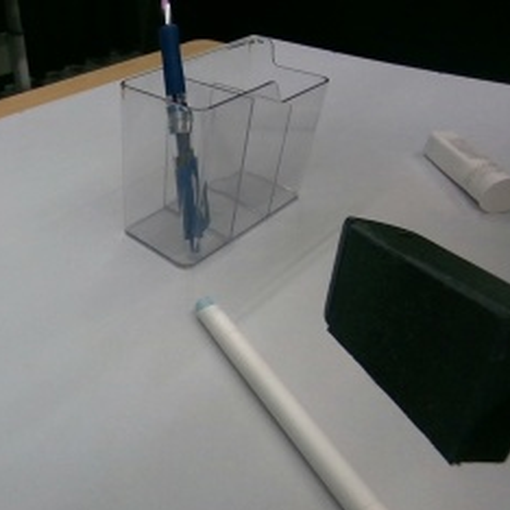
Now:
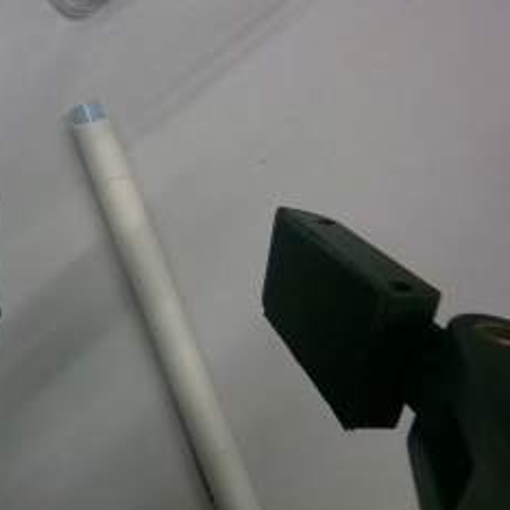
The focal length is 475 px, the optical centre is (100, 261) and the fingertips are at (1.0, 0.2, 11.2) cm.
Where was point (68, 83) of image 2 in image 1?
[188, 297]
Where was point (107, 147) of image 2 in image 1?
[221, 317]
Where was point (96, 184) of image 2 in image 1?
[218, 340]
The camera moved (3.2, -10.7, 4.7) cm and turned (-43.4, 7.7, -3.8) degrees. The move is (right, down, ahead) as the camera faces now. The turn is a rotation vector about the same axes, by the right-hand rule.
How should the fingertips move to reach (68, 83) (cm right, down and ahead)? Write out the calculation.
In image 1: (188, 297)
Lens distortion: small
Corrected for the turn = (188, 297) rotated by (43.4, -7.7, 3.8) degrees = (146, -115)
Shift in y = -115 - 83 = -198 px
Pixels from centre = -115 - 261 = -376 px
Depth = (focal length × move down - pixels from centre × move ahead) / shift = (475 × (-10.7) - (-376) × 4.7) / (-198) = (-5082.5 - (-1767.2)) / (-198) = -3315.3 / (-198) = 16.7 cm
Right of the camera = (x - centre x) × depth / focal length = (68 - 100) × 16.7 / 475 = -1.1 cm
Down from the camera = (y - centre y) × depth / focal length = (83 - 261) × 16.7 / 475 = -6.3 cm
Offset = (right, down, depth) - fingertips = (-1.1, -6.3, 16.7) - (1.0, 0.2, 11.2) = (-2.1, -6.5, 5.5) cm
Would closing now pinch that exact spot? no
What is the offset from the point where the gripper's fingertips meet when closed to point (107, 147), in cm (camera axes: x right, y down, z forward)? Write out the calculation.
In image 1: (221, 317)
Lens distortion: small
Corrected for the turn = (221, 317) rotated by (43.4, -7.7, 3.8) degrees = (181, -80)
Shift in y = -80 - 147 = -227 px
Pixels from centre = -80 - 261 = -341 px
Depth = (focal length × move down - pixels from centre × move ahead) / shift = (475 × (-10.7) - (-341) × 4.7) / (-227) = (-5082.5 - (-1602.7)) / (-227) = -3479.8 / (-227) = 15.3 cm
Right of the camera = (x - centre x) × depth / focal length = (107 - 100) × 15.3 / 475 = 0.2 cm
Down from the camera = (y - centre y) × depth / focal length = (147 - 261) × 15.3 / 475 = -3.7 cm
Offset = (right, down, depth) - fingertips = (0.2, -3.7, 15.3) - (1.0, 0.2, 11.2) = (-0.8, -3.9, 4.1) cm
Would closing now pinch that exact spot? no
